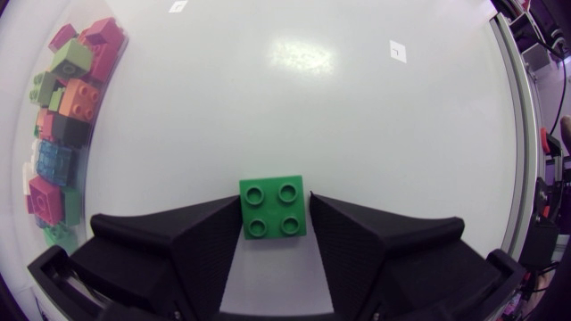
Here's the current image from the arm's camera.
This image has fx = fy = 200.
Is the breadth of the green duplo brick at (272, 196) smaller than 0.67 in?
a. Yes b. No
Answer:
b
